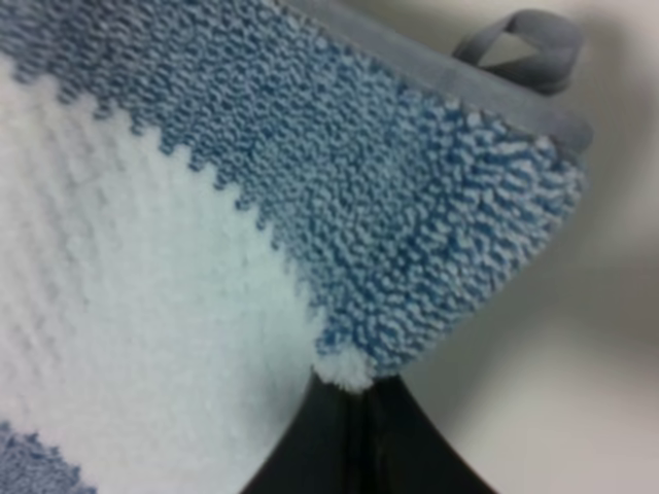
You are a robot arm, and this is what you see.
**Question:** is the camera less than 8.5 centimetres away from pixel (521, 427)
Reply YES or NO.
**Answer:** NO

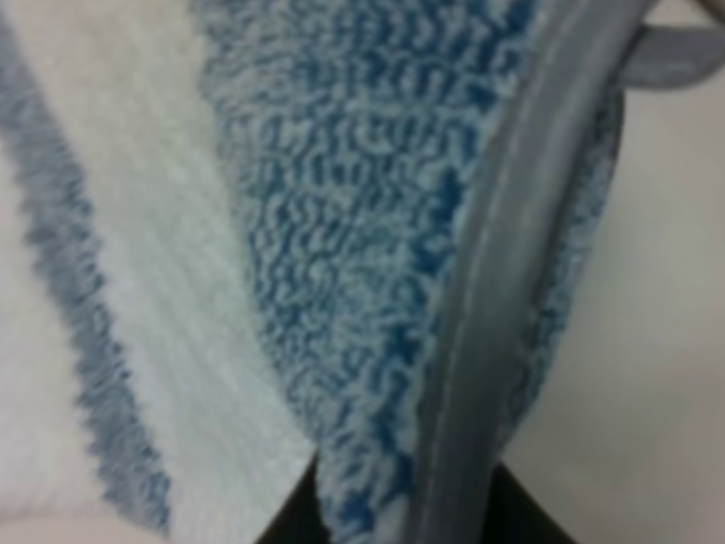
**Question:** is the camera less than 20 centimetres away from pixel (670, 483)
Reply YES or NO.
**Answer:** NO

